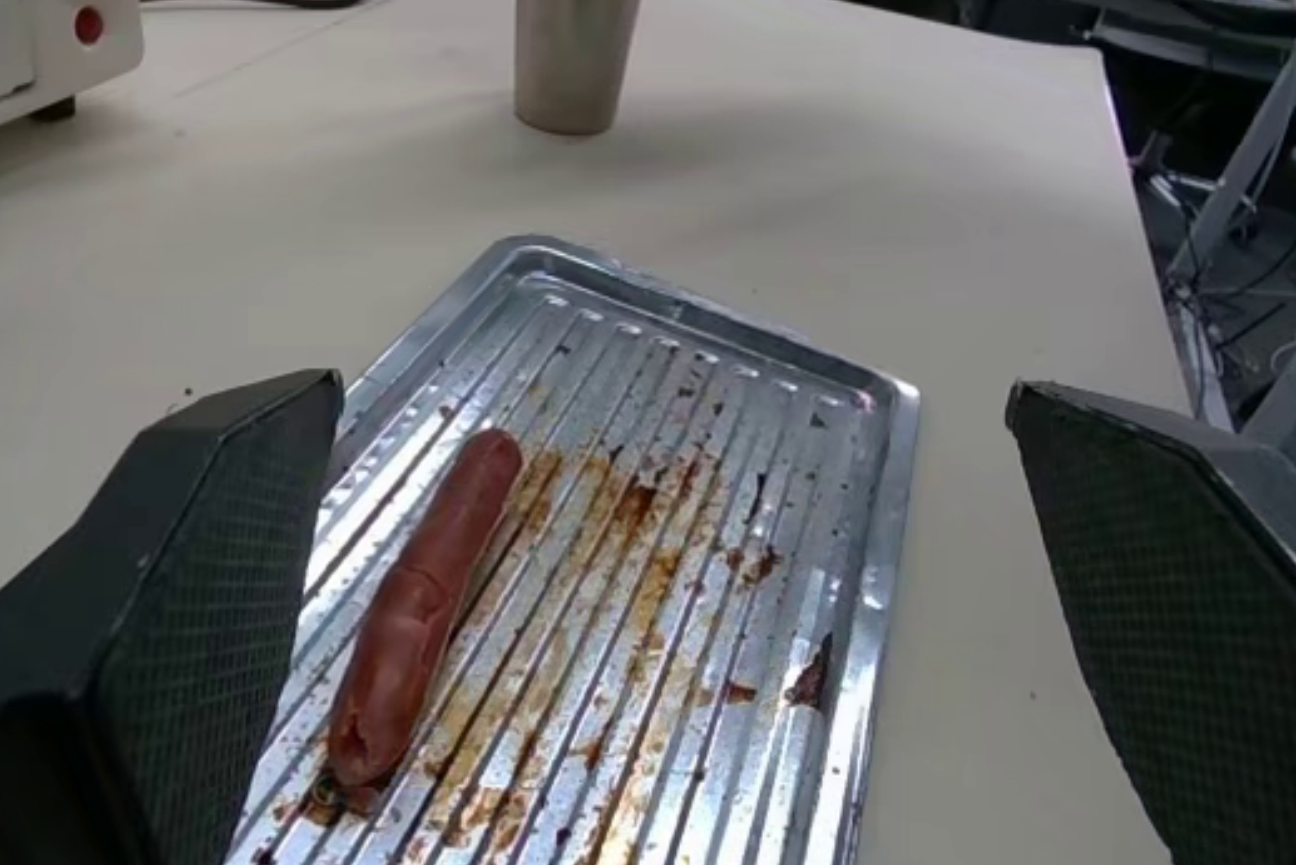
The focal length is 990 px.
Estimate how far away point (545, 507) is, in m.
0.247
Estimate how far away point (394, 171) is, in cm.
40.1
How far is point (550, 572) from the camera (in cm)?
23.1
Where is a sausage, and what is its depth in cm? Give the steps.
Location: (422, 597)
Edge pixels: (375, 597), (453, 630)
Apparent size = sqrt((453 - 375)**2 + (630 - 597)**2) = 85 px
Actual size ~ 1.8 cm
Depth = focal length * actual size / apparent size = 990 * 1.8 / 85 = 21.0 cm
